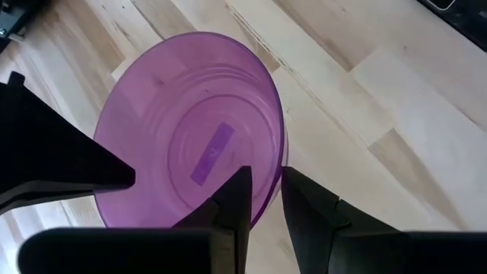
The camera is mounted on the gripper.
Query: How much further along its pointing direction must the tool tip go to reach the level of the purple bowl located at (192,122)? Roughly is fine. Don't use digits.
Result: Sixty-four millimetres
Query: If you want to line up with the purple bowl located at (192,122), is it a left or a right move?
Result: Left
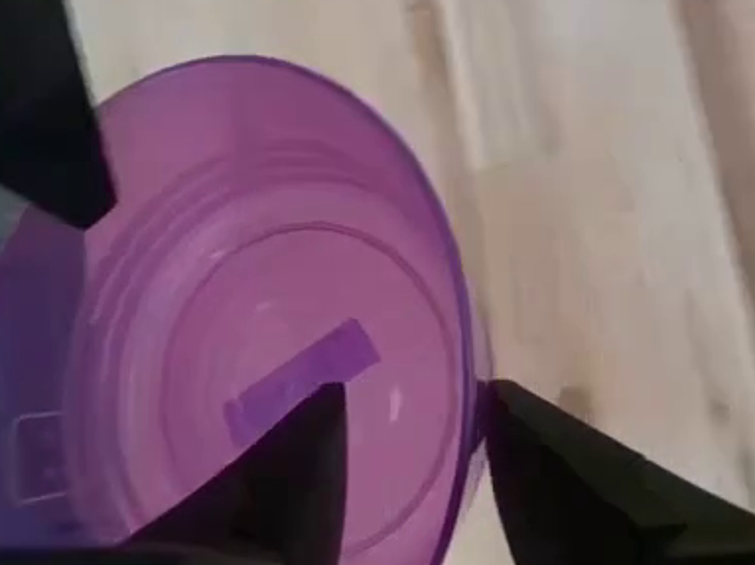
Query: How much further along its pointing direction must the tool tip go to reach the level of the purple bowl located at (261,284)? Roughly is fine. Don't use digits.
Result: Forty millimetres
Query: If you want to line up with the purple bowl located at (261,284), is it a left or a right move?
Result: Left
